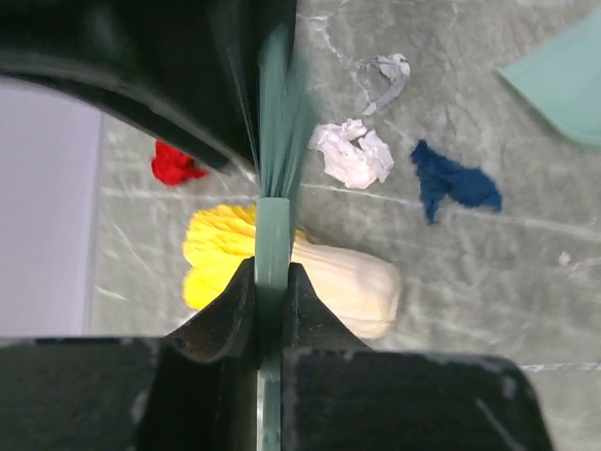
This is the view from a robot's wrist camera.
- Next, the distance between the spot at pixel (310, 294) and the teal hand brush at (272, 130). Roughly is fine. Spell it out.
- six centimetres
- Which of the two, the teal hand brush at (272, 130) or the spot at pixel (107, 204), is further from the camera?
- the spot at pixel (107, 204)
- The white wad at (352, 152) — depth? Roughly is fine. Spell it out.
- forty-one centimetres
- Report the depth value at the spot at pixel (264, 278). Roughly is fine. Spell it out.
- twelve centimetres
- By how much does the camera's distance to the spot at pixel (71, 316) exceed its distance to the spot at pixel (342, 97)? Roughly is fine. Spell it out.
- eleven centimetres
